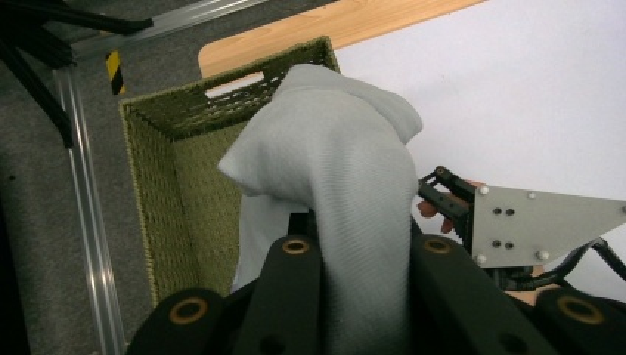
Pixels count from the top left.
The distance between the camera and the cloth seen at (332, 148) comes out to eight centimetres.
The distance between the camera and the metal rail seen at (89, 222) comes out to one hundred fourteen centimetres.
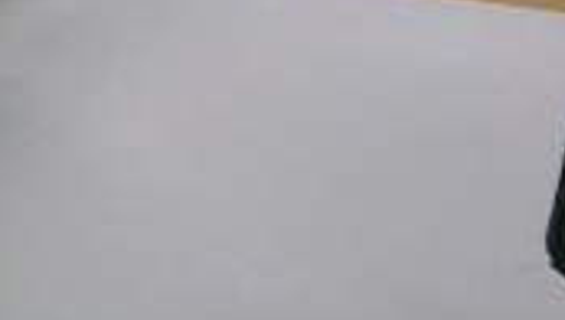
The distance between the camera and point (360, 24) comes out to forty-three centimetres.
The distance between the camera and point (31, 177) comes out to thirty-one centimetres.
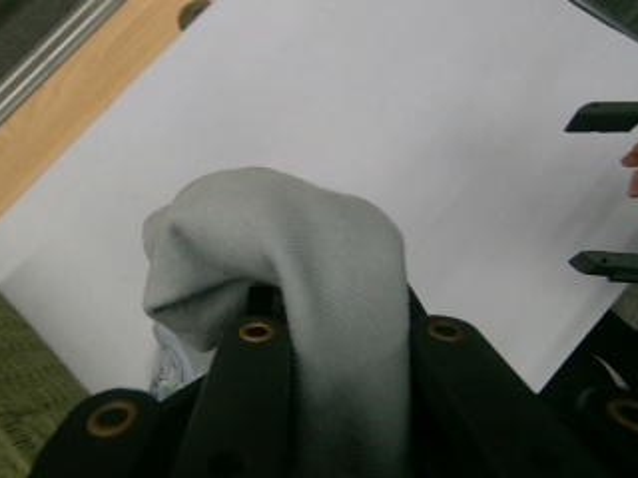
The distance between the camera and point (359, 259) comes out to eight centimetres.
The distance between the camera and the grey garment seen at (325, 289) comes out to eight centimetres.
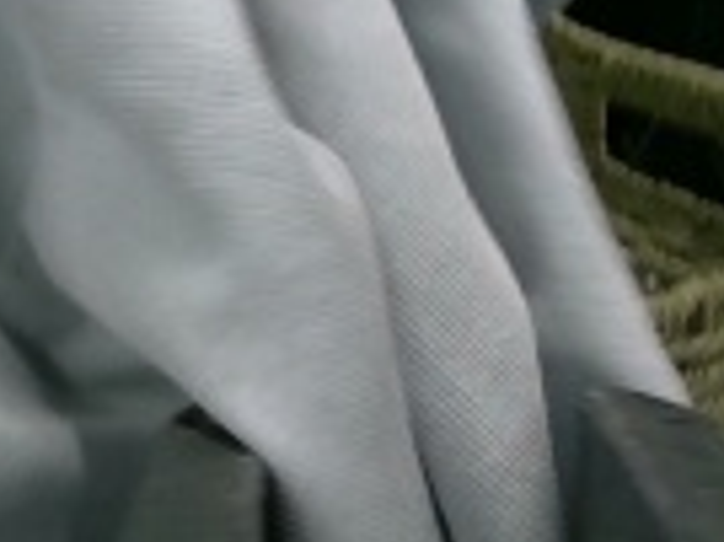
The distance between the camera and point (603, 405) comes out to ten centimetres.
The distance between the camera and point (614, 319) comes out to eleven centimetres.
